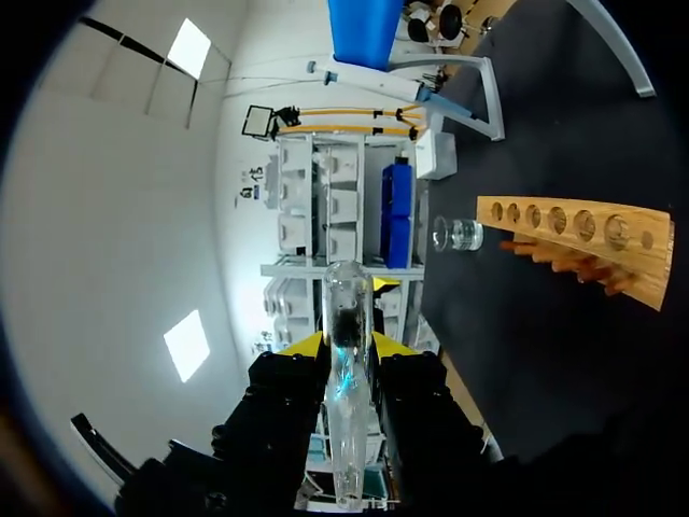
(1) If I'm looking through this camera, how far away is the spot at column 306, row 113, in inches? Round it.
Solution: 68
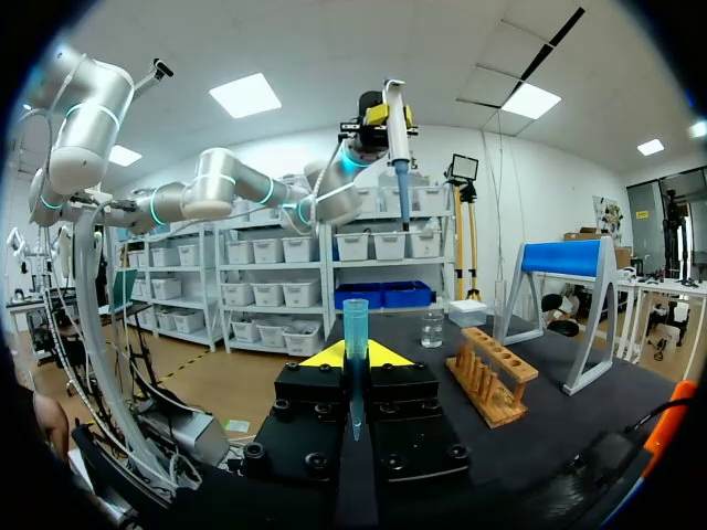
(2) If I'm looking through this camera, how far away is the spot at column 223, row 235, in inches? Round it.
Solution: 97
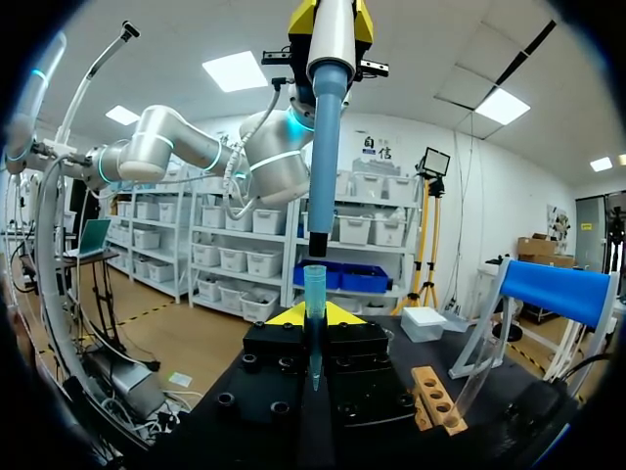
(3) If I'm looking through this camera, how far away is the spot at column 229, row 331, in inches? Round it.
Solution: 66
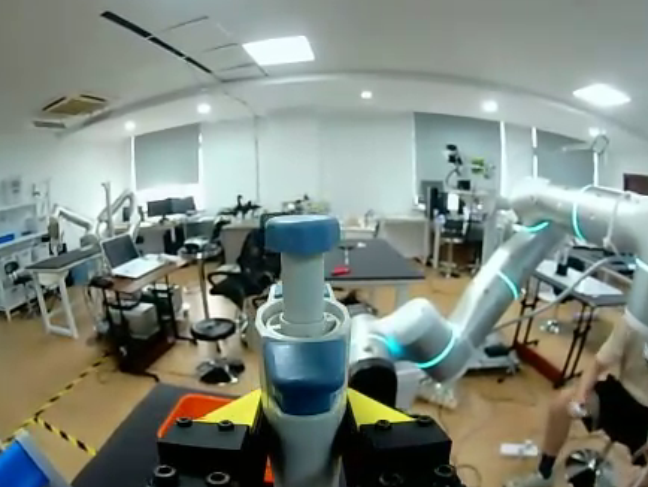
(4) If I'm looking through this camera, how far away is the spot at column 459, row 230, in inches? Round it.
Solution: 176
